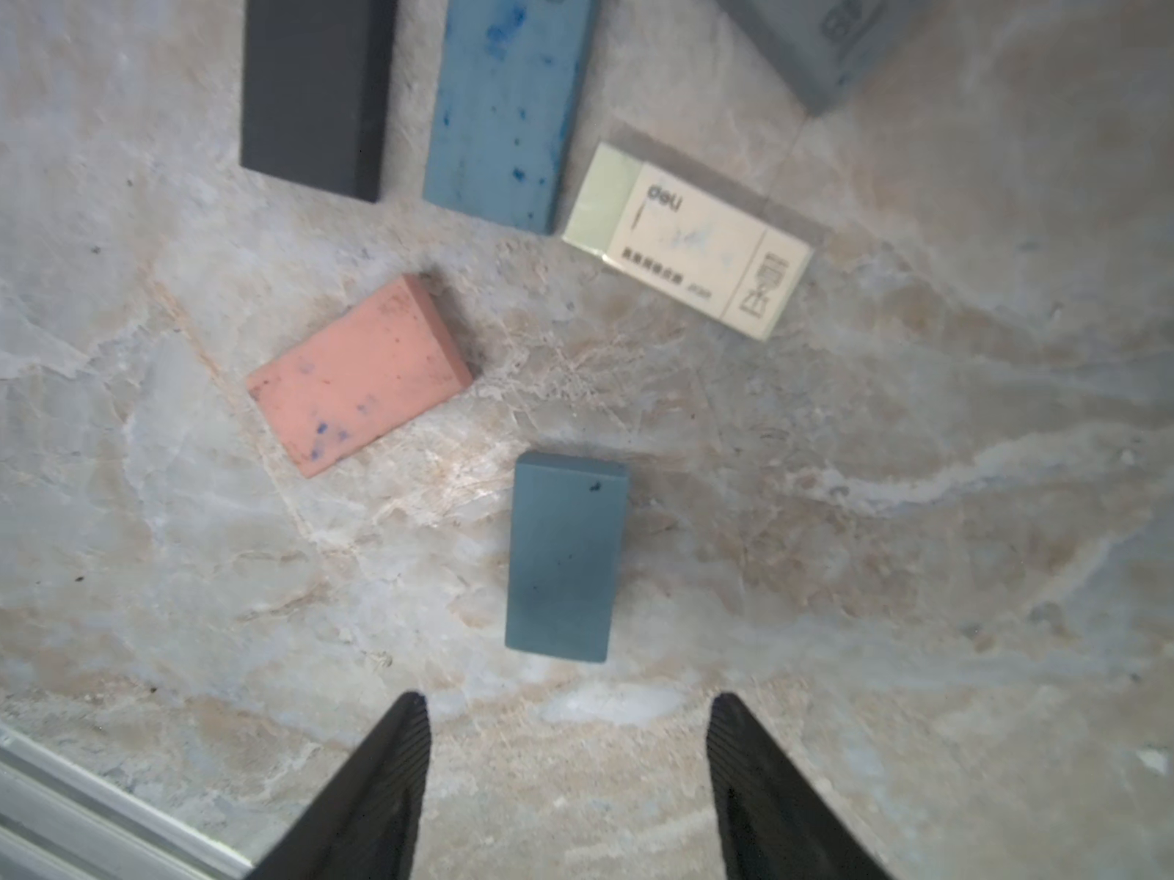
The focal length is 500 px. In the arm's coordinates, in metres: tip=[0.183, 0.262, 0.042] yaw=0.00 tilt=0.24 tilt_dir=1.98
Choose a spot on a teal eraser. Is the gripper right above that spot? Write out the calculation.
Teal eraser: at (562, 556)
Where the gripper would land: (584, 647)
Gap right in the picture ≈ -0.005 m
Gap up in the picture ≈ 0.021 m
Picture right, in the arm's axes = (cos(yaw), sin(yaw)) = (cos(0.00), sin(0.00)) = (1.000, 0.000)
Picture up, in the arm's axes = (-sin(yaw), cos(yaw)) = (0.000, 1.000)
Move = gap right × picture right + gap up × picture up = -0.005 × (1.000, 0.000) + 0.021 × (0.000, 1.000) = (-0.005, 0.021) m
Target = tip + move = (0.183, 0.262) + (-0.005, 0.021) = (0.178, 0.283) m
Length of the move = √((-0.005)² + 0.021²) = 0.022 m
Lined up (within 0.02 m)? 0.022 ≥ 0.02, so no
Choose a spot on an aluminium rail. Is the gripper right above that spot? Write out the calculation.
Aluminium rail: at (14, 768)
Where the gripper would land: (584, 647)
Gap right in the picture ≈ -0.191 m
Gap up in the picture ≈ -0.070 m
Picture right, in the arm's axes = (cos(yaw), sin(yaw)) = (cos(0.00), sin(0.00)) = (1.000, 0.000)
Picture up, in the arm's axes = (-sin(yaw), cos(yaw)) = (0.000, 1.000)
Move = gap right × picture right + gap up × picture up = -0.191 × (1.000, 0.000) + (-0.070) × (0.000, 1.000) = (-0.191, -0.070) m
Target = tip + move = (0.183, 0.262) + (-0.191, -0.070) = (-0.008, 0.192) m
Length of the move = √((-0.191)² + (-0.070)²) = 0.203 m
Lined up (within 0.02 m)? 0.203 ≥ 0.02, so no
